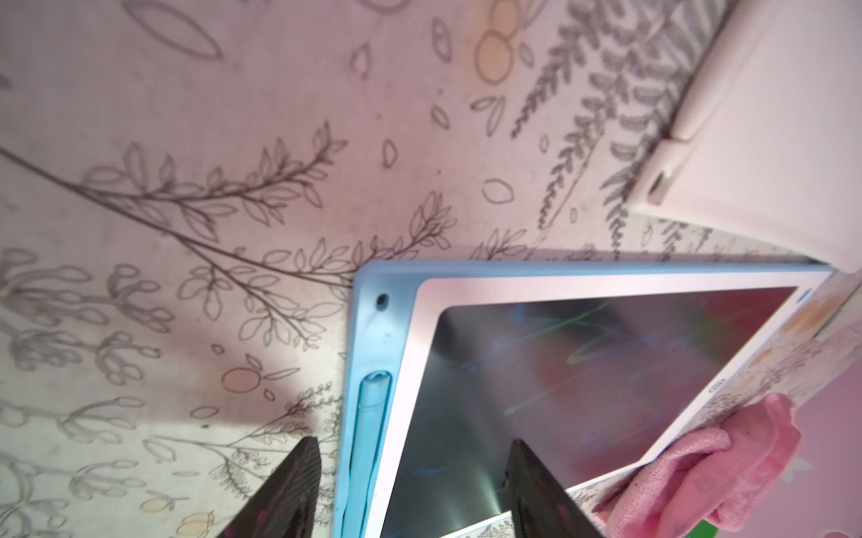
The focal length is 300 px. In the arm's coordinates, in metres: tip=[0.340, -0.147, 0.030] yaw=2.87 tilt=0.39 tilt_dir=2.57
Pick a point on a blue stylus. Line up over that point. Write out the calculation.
Blue stylus: at (371, 419)
Where the gripper would land: (408, 410)
Offset right in the image ≈ -0.013 m
Offset up in the image ≈ 0.002 m
Image right, in the arm's axes = (cos(yaw), sin(yaw)) = (cos(2.87), sin(2.87)) = (-0.963, 0.268)
Image up, in the arm's axes = (-sin(yaw), cos(yaw)) = (-0.268, -0.963)
Move = offset right * image right + offset up * image up = -0.013 * (-0.963, 0.268) + 0.002 * (-0.268, -0.963) = (0.012, -0.005) m
Goal = tip + move = (0.340, -0.147) + (0.012, -0.005) = (0.352, -0.152) m
Distance to move = sqrt(0.012^2 + (-0.005)^2) = 0.013 m
Already lined up (within 0.02 m)? 0.013 < 0.02, so yes
